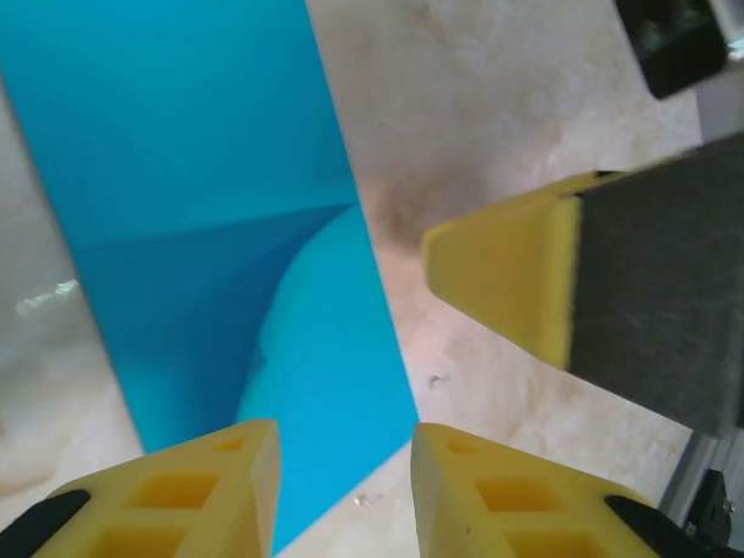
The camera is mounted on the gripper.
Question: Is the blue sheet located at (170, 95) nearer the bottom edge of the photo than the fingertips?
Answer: no

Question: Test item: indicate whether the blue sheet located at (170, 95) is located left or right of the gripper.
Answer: left

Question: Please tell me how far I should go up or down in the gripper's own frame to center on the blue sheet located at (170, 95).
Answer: up: 5.7 cm

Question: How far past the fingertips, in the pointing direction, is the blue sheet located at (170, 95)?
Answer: approximately 6.8 cm

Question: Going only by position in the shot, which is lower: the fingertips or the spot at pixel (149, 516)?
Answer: the spot at pixel (149, 516)

